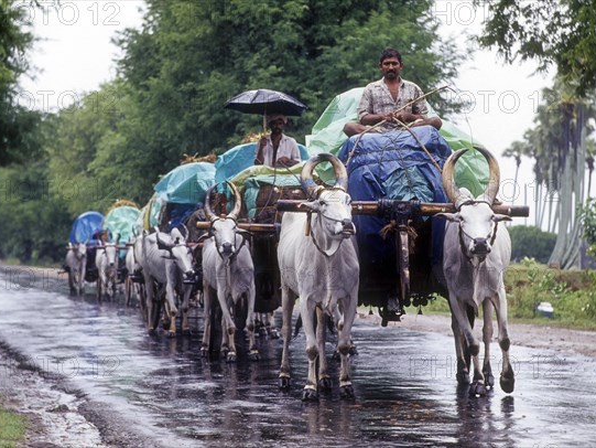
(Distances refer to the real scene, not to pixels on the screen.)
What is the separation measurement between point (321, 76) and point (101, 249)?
35.9 feet

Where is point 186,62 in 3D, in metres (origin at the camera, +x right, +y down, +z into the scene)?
(-3.27, -4.75, 33.59)

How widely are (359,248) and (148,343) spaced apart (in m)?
8.21

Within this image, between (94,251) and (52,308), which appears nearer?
(52,308)

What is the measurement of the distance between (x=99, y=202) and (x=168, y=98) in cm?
1638

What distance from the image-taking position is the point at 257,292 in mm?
17609

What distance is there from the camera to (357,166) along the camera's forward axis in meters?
12.6

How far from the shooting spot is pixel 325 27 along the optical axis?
3180 cm

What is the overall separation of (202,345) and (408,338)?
4.42 metres

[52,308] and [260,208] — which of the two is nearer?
[260,208]

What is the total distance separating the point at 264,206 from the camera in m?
16.0

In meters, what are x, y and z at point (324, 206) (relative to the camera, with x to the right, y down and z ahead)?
(0.27, -0.17, 11.65)

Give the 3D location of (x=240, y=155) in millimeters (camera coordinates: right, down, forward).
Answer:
(-888, -1067, 17703)

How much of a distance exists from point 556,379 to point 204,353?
562 cm

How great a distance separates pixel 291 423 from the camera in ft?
35.8

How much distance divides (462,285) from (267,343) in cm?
755

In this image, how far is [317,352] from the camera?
12586 mm

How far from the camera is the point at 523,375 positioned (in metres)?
14.7

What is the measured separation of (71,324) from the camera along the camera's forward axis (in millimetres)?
25513

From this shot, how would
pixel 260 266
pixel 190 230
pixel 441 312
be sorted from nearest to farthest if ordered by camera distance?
pixel 260 266 → pixel 190 230 → pixel 441 312

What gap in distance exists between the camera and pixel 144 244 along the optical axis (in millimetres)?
22967

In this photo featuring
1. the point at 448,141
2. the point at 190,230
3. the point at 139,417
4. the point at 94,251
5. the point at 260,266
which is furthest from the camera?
the point at 94,251

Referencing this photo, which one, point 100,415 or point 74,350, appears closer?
point 100,415
